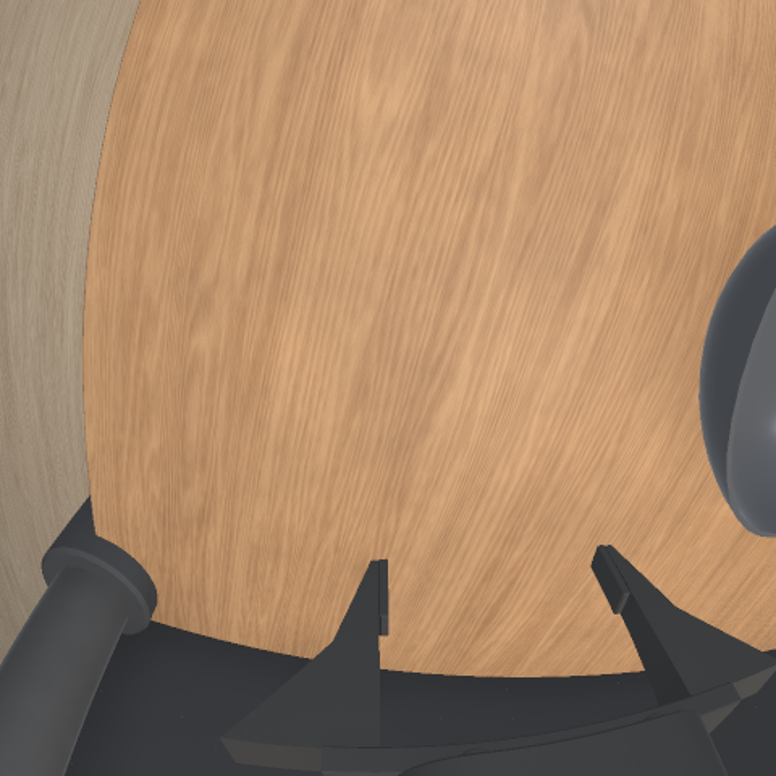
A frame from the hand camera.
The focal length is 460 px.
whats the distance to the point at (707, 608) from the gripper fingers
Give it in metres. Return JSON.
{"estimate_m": 0.360}
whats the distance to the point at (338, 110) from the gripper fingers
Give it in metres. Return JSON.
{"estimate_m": 0.182}
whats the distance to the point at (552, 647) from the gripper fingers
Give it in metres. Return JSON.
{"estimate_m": 0.271}
